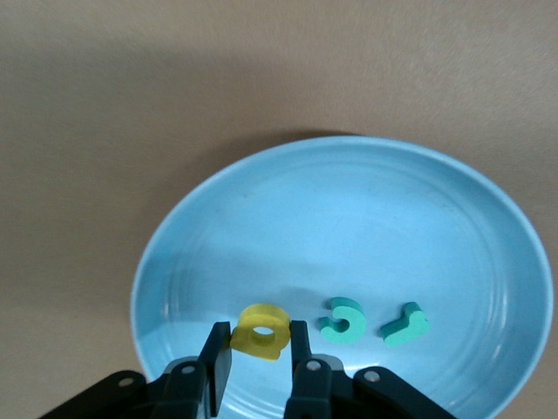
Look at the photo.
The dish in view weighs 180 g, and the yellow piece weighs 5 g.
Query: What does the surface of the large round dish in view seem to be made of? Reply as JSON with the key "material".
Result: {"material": "plastic"}
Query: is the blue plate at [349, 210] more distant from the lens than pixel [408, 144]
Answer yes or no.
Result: yes
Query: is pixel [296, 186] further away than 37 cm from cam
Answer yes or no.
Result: no
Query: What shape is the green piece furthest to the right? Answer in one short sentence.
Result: It is a short, slightly bent bar, like a numeral 1.
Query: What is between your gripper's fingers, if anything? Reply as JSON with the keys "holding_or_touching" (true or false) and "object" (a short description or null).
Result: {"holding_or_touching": true, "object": "yellow piece with a hole in it"}
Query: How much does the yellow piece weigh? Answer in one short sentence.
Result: The yellow piece weighs 5 g.
